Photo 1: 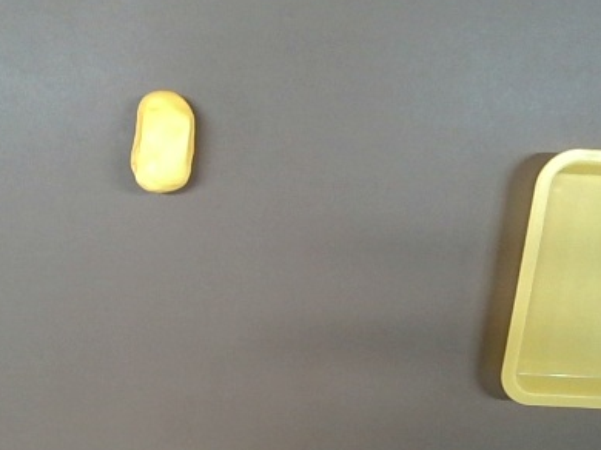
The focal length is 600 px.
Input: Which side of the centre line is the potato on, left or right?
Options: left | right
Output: left
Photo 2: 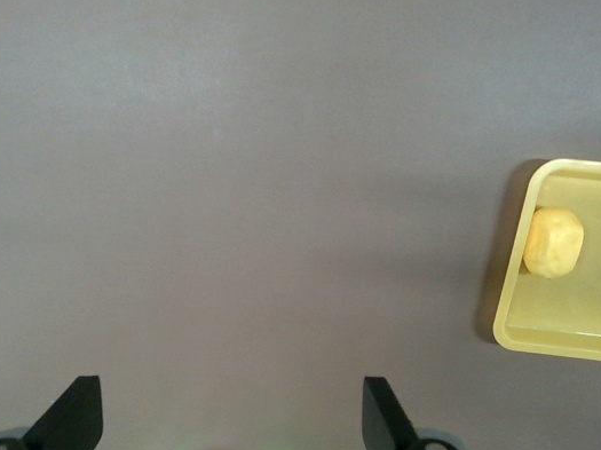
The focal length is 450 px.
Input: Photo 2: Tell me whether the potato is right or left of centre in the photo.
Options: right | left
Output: right
